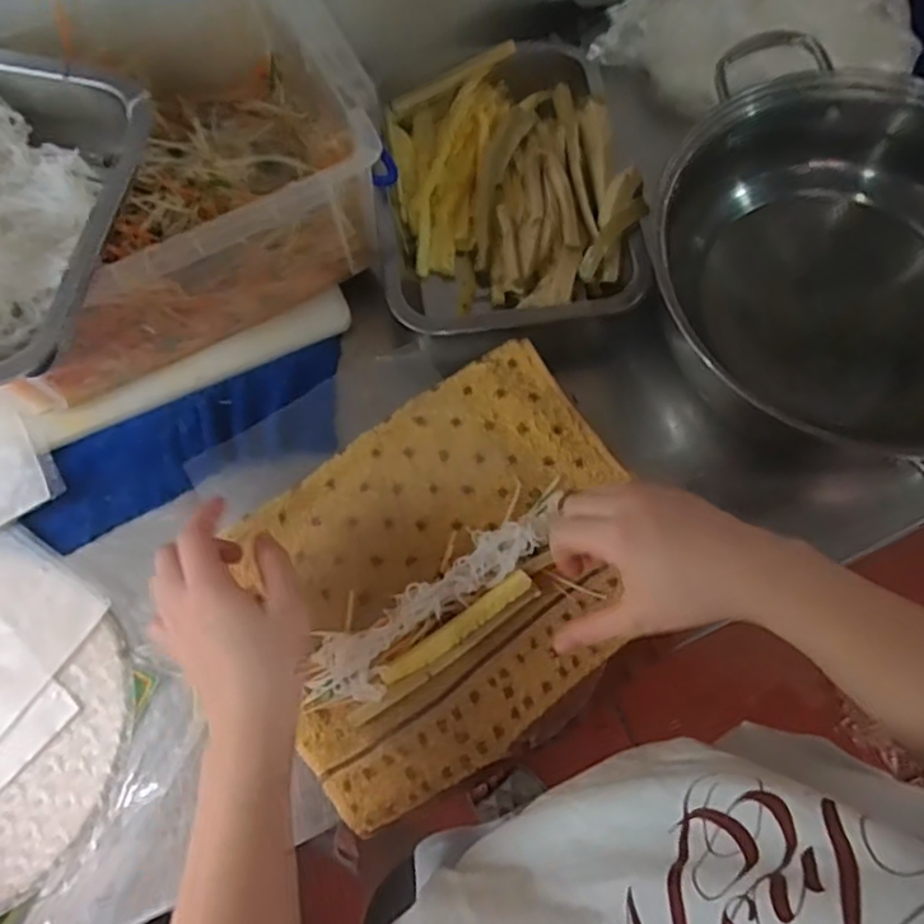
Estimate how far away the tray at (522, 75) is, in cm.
57.4
